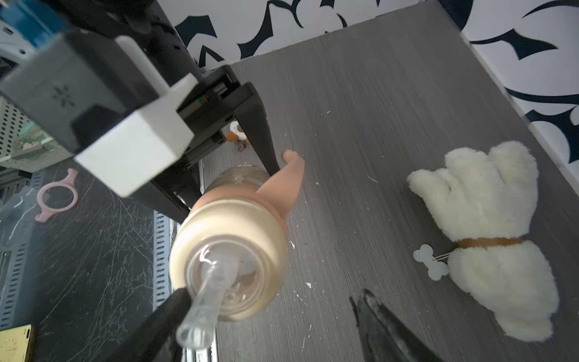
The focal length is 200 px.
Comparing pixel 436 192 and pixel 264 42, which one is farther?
pixel 264 42

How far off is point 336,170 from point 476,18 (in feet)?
1.655

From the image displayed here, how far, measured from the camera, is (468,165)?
299 mm

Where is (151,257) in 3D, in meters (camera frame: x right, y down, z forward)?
(-0.280, 0.153, 0.447)

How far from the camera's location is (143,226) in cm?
47.4

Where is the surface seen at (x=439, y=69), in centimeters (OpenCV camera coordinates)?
(39.0, -25.5, 48.9)

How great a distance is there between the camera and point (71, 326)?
429 mm

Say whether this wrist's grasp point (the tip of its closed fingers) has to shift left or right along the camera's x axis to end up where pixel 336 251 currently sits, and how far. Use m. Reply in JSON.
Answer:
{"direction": "right", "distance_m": 0.113}

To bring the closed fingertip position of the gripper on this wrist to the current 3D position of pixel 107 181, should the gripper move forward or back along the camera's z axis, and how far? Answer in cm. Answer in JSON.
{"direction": "back", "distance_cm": 1.8}

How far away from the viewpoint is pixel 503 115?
432 mm

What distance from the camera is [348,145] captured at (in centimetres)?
46.4

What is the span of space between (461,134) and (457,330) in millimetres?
351

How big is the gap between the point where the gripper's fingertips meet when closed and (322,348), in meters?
0.345

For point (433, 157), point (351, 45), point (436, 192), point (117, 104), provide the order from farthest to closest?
point (351, 45), point (433, 157), point (436, 192), point (117, 104)

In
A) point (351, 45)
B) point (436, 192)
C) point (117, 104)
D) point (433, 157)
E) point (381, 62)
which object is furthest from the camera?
point (351, 45)

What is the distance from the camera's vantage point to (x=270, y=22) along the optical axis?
23.15 inches

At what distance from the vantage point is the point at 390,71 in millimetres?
510

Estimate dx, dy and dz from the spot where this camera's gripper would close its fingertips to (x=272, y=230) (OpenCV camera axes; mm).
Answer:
(-4, -28, 6)

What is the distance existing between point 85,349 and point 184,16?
0.744 m

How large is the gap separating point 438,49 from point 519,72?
0.166m

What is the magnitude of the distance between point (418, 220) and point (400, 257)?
0.254ft

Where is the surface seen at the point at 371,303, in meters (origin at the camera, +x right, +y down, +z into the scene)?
(0.038, 0.047, 0.084)

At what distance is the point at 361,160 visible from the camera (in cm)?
44.9

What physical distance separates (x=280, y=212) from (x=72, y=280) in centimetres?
60.7

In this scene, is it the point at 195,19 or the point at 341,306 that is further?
the point at 195,19

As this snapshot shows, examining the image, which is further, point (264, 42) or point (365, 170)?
point (264, 42)

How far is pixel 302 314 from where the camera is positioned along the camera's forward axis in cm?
37.3
